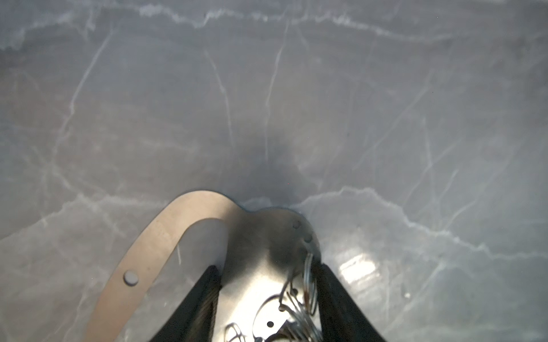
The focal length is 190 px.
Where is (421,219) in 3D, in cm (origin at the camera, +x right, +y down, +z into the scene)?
(7.6, 2.5, 9.5)

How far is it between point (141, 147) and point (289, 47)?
85 millimetres

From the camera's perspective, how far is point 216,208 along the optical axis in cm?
9.7

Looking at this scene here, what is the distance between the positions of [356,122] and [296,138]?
30 mm

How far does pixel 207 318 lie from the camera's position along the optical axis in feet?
0.260

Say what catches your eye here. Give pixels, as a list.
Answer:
- flat silver-grey metal keyring plate (178, 234)

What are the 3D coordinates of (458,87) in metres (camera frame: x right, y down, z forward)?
(0.090, -0.034, 0.090)

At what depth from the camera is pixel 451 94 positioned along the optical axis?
9.0 cm

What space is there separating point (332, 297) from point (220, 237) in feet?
0.183

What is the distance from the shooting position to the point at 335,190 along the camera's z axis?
0.095 metres

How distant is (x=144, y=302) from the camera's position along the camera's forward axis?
101mm

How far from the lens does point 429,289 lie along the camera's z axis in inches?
3.81

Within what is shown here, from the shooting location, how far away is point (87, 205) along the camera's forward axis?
98 millimetres

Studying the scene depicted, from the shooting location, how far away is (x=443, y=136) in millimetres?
92

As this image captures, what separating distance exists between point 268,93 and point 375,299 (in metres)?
0.111
